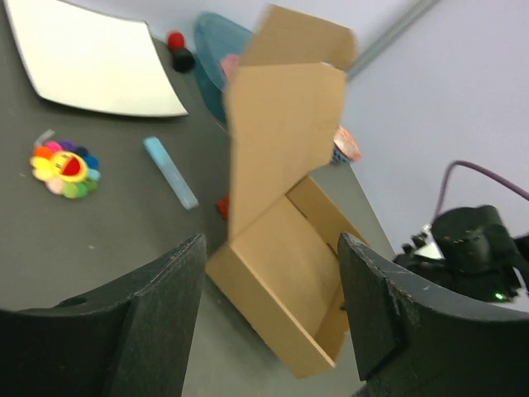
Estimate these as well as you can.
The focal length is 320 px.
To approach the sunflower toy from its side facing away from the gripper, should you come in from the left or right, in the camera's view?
Left
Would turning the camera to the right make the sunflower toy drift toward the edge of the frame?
Yes
